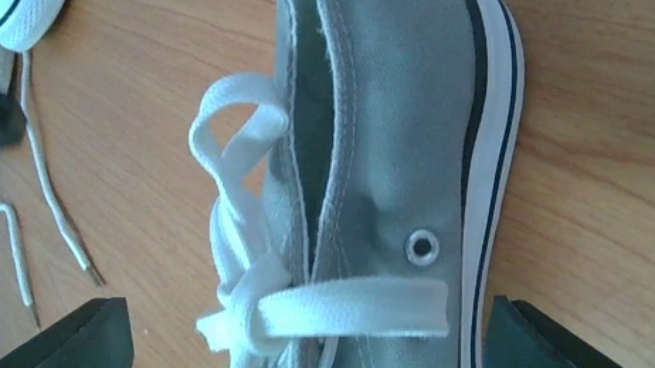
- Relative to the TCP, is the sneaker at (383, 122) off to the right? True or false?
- true
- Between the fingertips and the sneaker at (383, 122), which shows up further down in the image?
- the fingertips
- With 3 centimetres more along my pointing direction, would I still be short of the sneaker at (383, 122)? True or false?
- true
